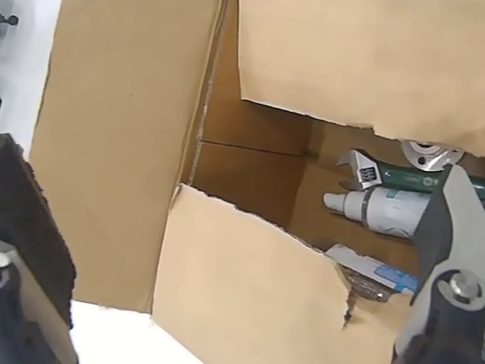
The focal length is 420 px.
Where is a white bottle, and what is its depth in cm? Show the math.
Position in the image: (383, 209)
Edge pixels: (371, 229), (378, 187)
Size in the image = sqrt((378 - 371)^2 + (229 - 187)^2) = 43 px
Physical size: about 3.9 cm
Depth = focal length * physical size / size in the image = 420 * 3.9 / 43 = 38.1 cm
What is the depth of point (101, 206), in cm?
34.2
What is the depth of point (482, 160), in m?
0.33
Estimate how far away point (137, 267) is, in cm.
34.6
